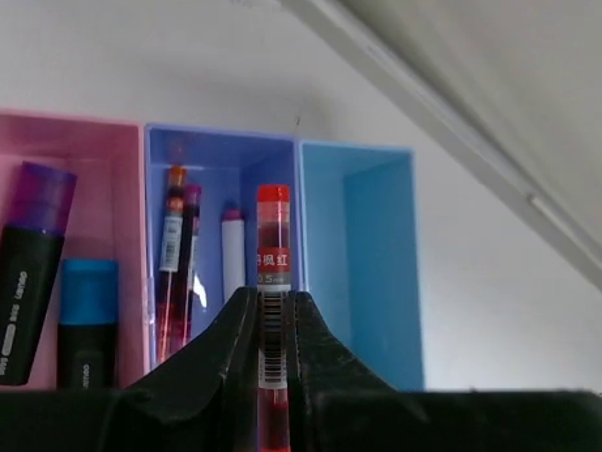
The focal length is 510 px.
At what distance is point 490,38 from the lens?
35.7cm

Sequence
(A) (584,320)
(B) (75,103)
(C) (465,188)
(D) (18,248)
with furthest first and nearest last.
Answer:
(A) (584,320) → (C) (465,188) → (B) (75,103) → (D) (18,248)

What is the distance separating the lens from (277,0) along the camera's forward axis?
34.8 centimetres

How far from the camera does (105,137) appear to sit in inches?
9.22

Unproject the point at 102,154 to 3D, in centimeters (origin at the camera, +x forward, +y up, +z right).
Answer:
(26.3, 3.7, -10.3)

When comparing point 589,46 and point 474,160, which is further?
point 474,160

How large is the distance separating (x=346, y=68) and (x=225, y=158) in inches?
5.40

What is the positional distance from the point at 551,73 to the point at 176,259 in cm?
28.1

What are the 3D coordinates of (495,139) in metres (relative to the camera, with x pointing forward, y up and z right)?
(0.445, 0.075, 0.168)

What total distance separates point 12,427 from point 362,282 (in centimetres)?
30.1

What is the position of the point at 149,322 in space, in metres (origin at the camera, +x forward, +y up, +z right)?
(0.212, -0.040, -0.064)

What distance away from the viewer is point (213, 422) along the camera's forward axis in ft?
0.18

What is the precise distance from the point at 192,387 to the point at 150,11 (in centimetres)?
28.0

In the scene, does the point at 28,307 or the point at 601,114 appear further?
the point at 601,114

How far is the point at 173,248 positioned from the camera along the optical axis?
0.902 feet

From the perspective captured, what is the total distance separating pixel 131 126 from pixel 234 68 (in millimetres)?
124

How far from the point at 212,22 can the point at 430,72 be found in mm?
186

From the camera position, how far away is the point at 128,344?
9.29 inches

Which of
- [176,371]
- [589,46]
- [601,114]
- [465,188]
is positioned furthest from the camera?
[465,188]

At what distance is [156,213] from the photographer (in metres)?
0.28

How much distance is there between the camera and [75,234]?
0.26 metres

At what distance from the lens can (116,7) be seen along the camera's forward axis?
292 mm

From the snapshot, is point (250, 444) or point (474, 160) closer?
point (250, 444)
